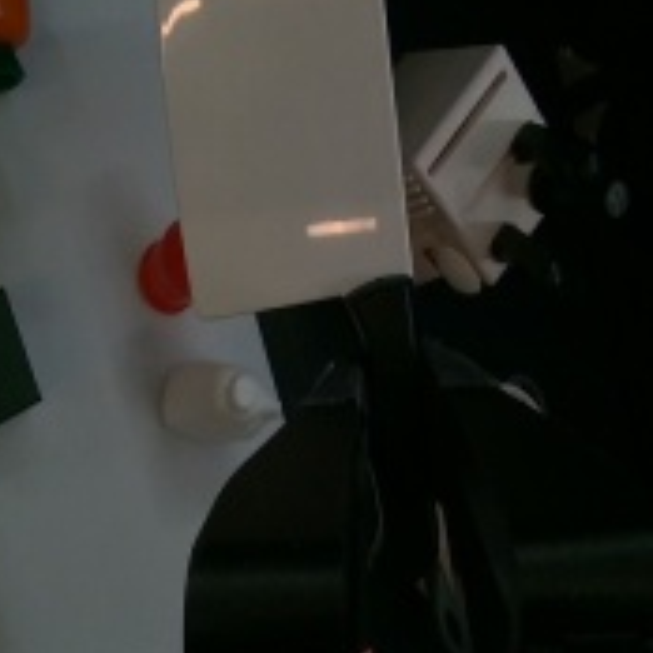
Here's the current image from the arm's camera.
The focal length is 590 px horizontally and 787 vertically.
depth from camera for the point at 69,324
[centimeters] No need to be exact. 29
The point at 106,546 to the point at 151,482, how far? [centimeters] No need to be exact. 3
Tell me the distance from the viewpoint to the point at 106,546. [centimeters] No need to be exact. 29
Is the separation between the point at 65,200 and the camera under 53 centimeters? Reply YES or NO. YES
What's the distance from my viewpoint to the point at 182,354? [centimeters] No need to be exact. 32
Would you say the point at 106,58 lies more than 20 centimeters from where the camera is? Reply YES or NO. YES
